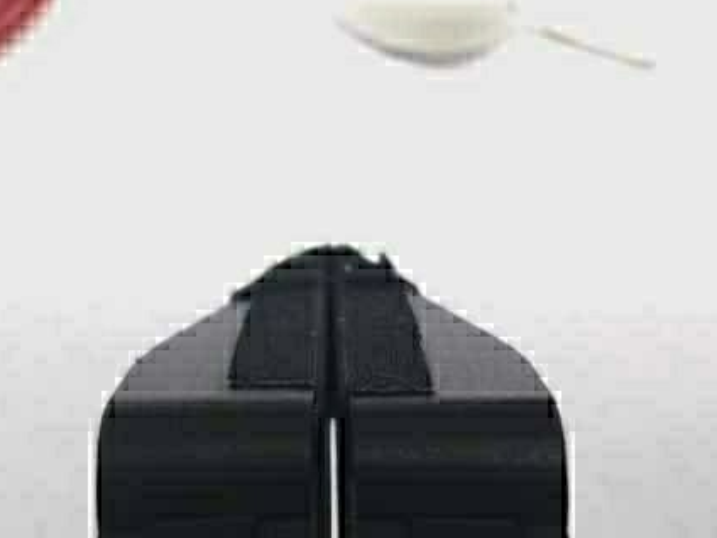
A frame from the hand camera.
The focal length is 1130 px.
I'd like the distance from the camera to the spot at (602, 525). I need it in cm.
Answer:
57.0
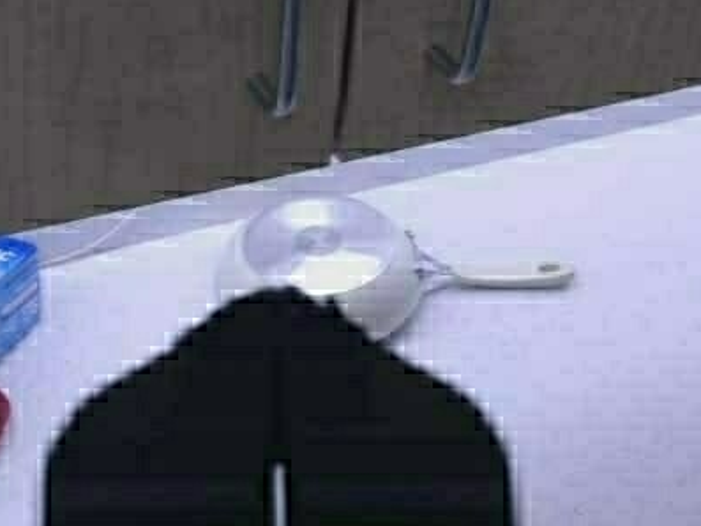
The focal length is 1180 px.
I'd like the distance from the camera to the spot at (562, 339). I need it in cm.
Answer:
85.1
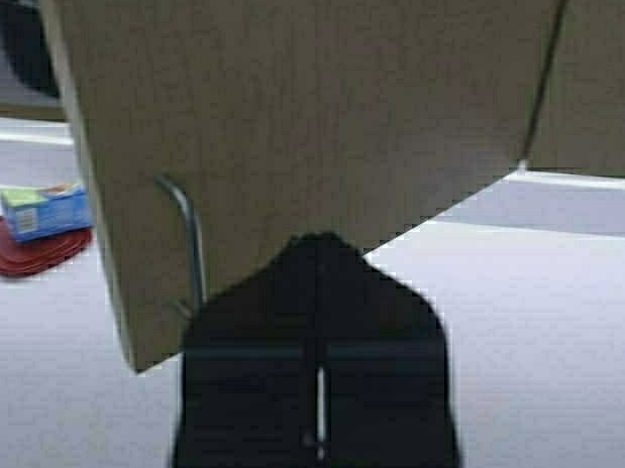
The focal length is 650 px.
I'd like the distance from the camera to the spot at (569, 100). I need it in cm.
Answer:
54.2
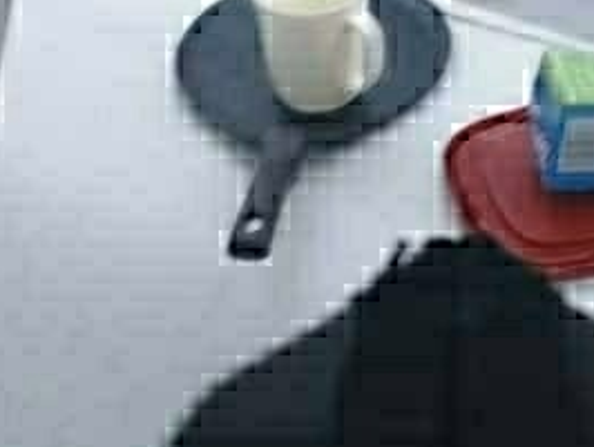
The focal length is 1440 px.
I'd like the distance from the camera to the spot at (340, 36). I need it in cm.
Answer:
88.1
